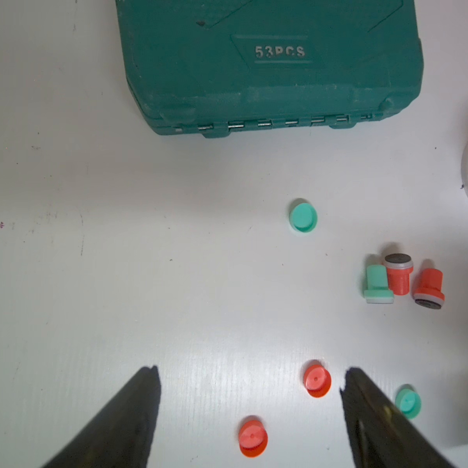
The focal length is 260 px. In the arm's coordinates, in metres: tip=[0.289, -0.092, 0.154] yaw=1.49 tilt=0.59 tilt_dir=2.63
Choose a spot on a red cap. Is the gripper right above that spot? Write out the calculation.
Red cap: at (316, 380)
Going straight down, the gripper lands at: (209, 304)
Error right in the image ≈ 0.103 m
Error up in the image ≈ -0.073 m
Image right, in the arm's axes = (cos(yaw), sin(yaw)) = (cos(1.49), sin(1.49)) = (0.081, 0.997)
Image up, in the arm's axes = (-sin(yaw), cos(yaw)) = (-0.997, 0.081)
Move = error right × image right + error up × image up = 0.103 × (0.081, 0.997) + (-0.073) × (-0.997, 0.081) = (0.081, 0.097) m
Goal = tip + move = (0.289, -0.092) + (0.081, 0.097) = (0.370, 0.005) m
Distance to move = √(0.081² + 0.097²) = 0.126 m
Lined up (within 0.02 m)? 0.126 ≥ 0.02, so no
